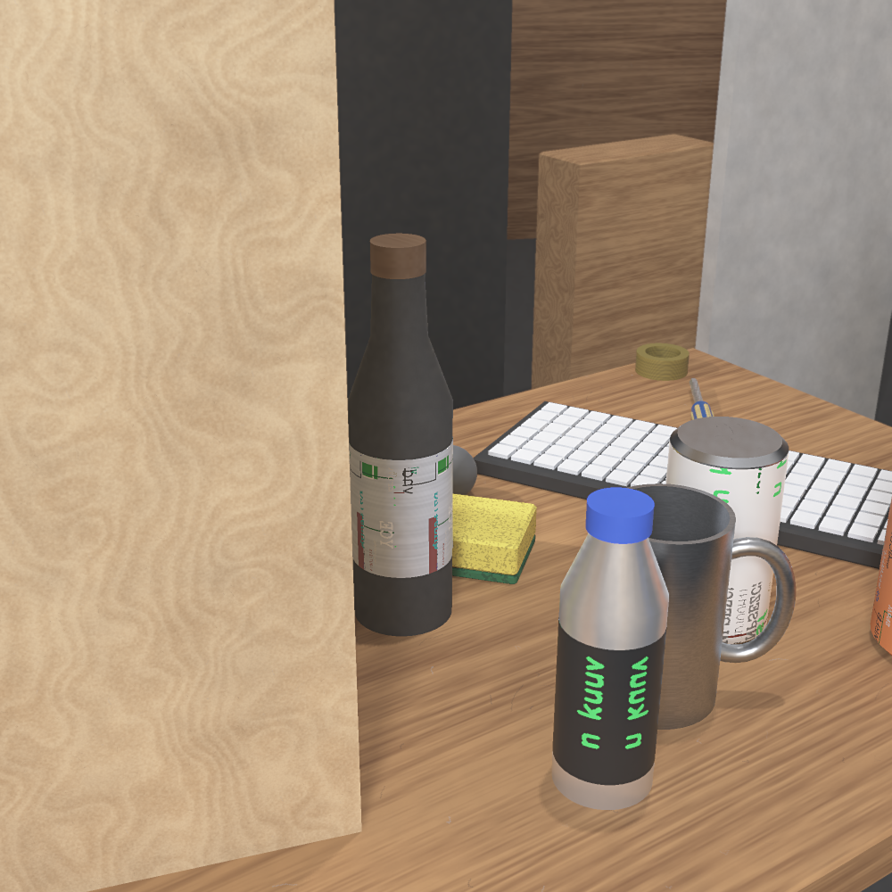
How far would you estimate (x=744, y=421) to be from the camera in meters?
0.712

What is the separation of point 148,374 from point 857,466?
0.609m

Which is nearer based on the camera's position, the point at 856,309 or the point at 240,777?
the point at 240,777

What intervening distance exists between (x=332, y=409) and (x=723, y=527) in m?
0.251

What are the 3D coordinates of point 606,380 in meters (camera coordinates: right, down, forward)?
(0.144, -0.059, 1.107)

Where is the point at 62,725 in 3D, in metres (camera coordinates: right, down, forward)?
(-0.157, 0.115, 0.505)

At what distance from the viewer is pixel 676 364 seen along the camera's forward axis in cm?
110.2

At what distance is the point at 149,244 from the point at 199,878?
0.942 ft

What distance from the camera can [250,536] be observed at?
19.56 inches

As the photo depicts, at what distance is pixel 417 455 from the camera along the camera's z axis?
680 mm

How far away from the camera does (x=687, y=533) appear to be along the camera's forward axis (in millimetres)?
666

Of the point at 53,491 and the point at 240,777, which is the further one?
the point at 240,777

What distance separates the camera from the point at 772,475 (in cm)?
67.2

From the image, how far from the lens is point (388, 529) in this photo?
69.8 centimetres

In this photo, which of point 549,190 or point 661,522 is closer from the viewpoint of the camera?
point 661,522

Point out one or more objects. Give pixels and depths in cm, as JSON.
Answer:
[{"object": "bottle", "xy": [610, 656], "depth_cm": 55.4}]

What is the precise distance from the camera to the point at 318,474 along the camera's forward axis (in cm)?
49.5

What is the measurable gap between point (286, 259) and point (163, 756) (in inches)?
8.77
